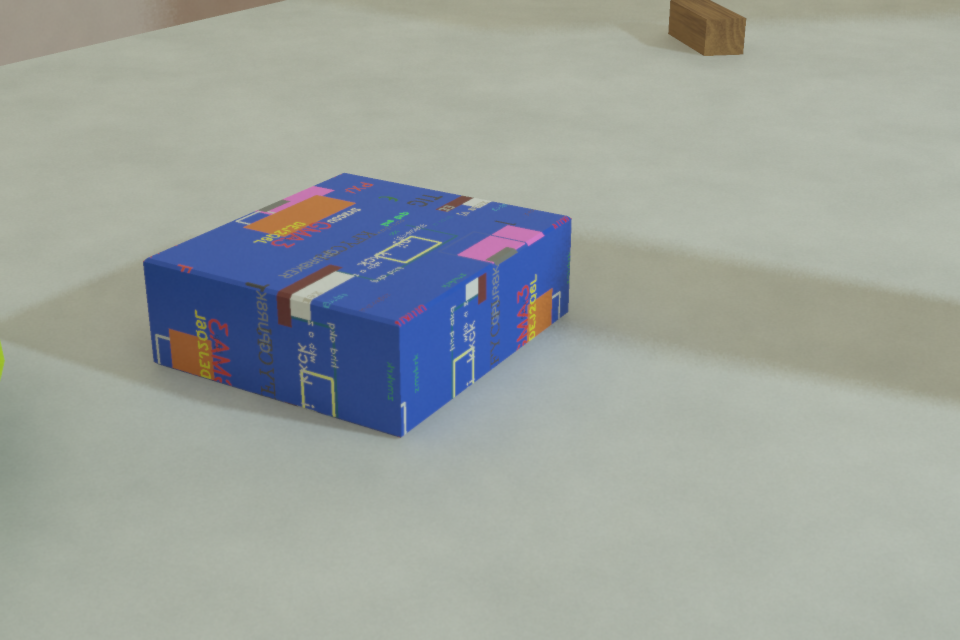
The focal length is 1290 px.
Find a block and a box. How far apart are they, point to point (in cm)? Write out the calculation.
Block: at (707, 27), depth ≈ 61.2 cm
Box: at (360, 297), depth ≈ 27.4 cm
Difference in the image plane ≈ 18.9 cm
Depth difference = 61.2 - 27.4 = 33.8 cm
Straight-line distance = sqrt(difference in the image plane^2 + depth difference^2) = sqrt(18.9^2 + 33.8^2) = 38.7 cm
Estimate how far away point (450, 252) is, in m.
0.299
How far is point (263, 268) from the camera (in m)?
0.289
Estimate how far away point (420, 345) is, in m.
0.271
